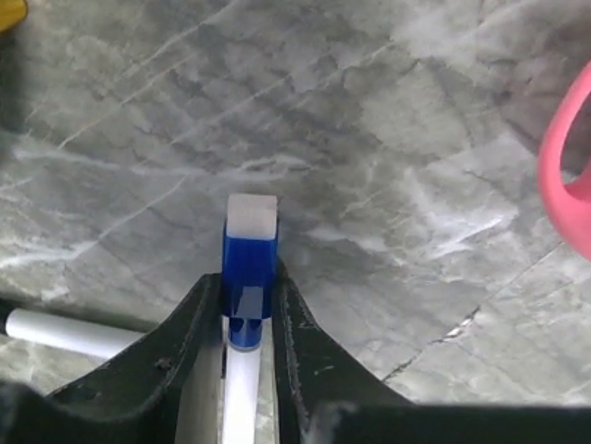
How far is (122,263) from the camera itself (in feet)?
0.536

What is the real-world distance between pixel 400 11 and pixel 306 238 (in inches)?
2.28

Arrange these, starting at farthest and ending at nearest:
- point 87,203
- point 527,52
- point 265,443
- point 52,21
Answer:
point 265,443 → point 87,203 → point 52,21 → point 527,52

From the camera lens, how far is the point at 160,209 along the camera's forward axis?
151 millimetres

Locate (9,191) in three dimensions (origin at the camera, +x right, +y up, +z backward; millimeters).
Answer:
(-82, 9, -161)

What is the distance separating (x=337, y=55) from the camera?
0.392ft

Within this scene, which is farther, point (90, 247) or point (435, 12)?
point (90, 247)

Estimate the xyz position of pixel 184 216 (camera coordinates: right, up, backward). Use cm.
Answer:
(-2.9, 0.1, -15.0)

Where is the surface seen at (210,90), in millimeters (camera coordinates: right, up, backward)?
(-19, 30, -130)

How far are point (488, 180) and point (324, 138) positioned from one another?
37 millimetres

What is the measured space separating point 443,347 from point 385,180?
0.162ft

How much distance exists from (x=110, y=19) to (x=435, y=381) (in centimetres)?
12.2

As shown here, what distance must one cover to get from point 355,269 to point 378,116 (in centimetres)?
4.0

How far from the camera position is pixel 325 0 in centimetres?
11.5

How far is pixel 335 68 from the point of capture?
0.121 meters

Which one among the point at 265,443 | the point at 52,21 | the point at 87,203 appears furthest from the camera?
the point at 265,443

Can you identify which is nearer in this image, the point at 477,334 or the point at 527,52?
the point at 527,52

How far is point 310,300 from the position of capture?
0.502 ft

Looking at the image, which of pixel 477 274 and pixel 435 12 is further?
pixel 477 274

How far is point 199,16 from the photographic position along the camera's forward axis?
0.402 feet

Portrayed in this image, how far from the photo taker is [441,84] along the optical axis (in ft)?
0.385

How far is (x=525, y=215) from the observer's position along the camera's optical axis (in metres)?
0.127

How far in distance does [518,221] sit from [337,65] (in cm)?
5.2
